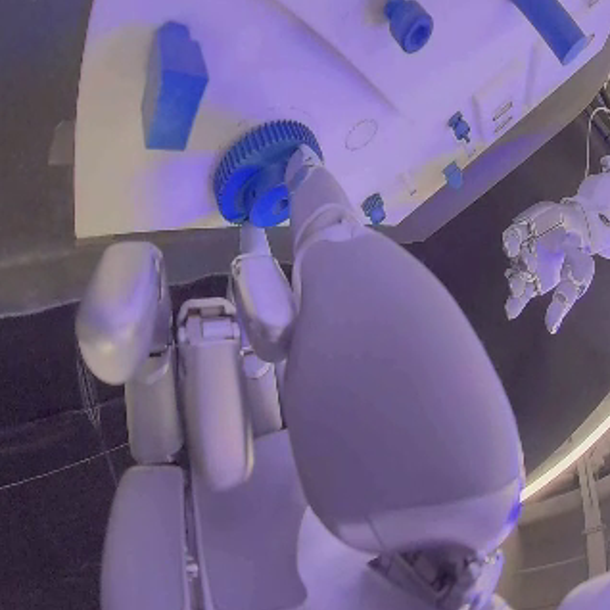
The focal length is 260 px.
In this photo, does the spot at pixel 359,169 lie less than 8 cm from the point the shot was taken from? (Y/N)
N
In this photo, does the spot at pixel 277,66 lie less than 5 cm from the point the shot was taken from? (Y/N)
N
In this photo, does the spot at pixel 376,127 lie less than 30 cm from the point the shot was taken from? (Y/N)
Y
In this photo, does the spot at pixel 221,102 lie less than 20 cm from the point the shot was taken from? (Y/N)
Y
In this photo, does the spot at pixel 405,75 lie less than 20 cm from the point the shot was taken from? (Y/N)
Y
